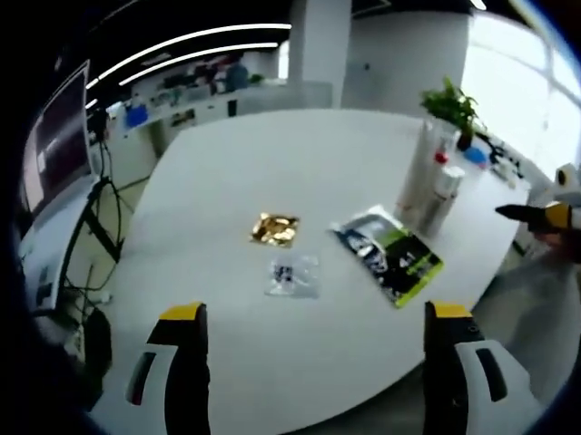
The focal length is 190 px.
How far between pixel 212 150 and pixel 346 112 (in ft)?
2.63

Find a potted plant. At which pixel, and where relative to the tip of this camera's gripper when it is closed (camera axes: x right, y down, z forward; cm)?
(451, 107), offset (73.6, -64.4, 52.1)

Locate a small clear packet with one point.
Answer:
(293,275)

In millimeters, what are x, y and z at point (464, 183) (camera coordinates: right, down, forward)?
(500, -127, 460)

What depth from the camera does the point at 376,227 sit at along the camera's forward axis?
29.7cm

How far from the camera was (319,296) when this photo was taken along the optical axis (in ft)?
0.70

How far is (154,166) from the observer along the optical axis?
1.76 m

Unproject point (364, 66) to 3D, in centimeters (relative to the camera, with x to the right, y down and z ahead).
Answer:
(89.8, -251.7, 223.7)

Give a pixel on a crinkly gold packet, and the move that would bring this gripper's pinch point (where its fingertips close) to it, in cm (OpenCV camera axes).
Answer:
[275, 228], offset (-4.8, -4.2, 16.7)

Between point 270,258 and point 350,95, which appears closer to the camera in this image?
point 270,258

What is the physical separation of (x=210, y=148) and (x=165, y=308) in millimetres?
527

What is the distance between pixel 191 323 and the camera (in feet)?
0.24

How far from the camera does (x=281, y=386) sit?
0.14m

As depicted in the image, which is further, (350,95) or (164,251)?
(350,95)

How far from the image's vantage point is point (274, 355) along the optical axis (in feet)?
0.53

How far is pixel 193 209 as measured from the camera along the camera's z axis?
319 millimetres

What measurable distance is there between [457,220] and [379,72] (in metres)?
2.96

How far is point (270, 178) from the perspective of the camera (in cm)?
39.6

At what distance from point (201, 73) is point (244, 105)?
3590 millimetres

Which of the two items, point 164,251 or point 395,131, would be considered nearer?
point 164,251

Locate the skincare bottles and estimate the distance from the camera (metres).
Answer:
(434, 186), 0.246 metres

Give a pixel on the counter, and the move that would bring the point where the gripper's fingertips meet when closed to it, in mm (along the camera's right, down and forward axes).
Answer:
(300, 172), offset (-16, -162, 293)
